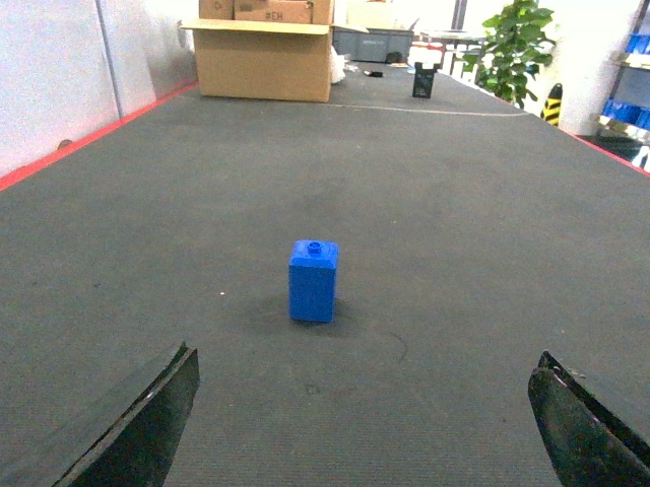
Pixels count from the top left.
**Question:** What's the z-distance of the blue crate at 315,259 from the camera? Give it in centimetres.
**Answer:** 39.3 centimetres

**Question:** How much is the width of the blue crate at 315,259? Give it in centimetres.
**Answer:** 4.5 centimetres

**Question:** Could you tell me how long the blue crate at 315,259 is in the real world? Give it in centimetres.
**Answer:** 8.4 centimetres

